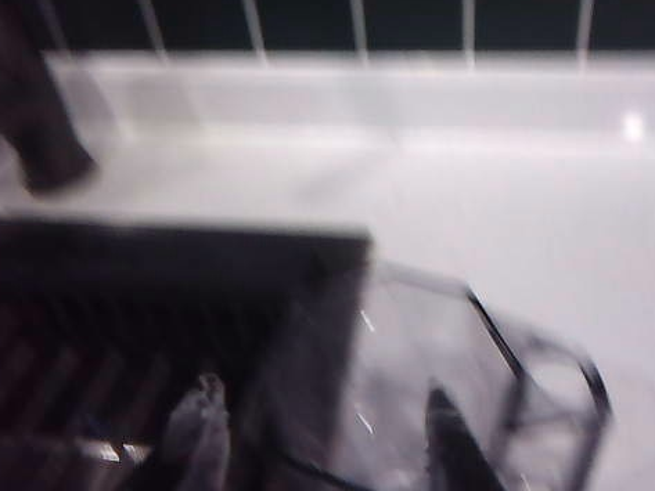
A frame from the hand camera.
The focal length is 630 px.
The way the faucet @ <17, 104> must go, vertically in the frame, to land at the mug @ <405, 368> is down.
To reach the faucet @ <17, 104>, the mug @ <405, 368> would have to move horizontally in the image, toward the left.
